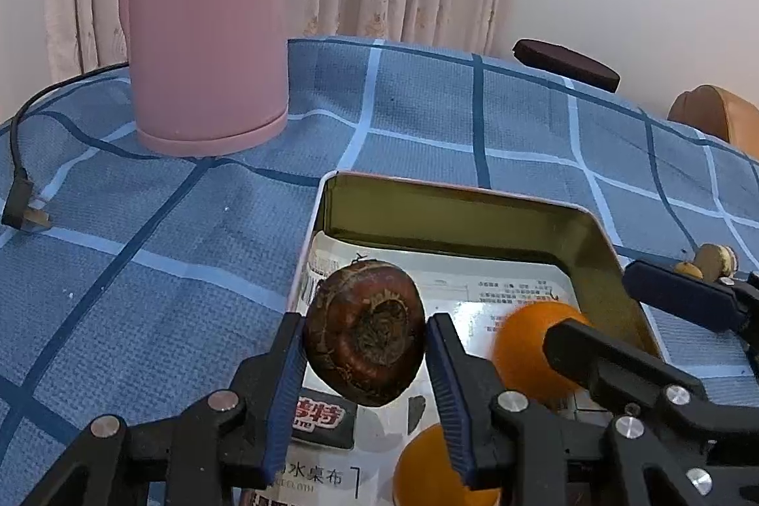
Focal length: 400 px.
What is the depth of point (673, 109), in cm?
164.1
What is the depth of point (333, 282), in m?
0.11
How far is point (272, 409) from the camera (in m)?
0.08
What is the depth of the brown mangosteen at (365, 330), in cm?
11.5
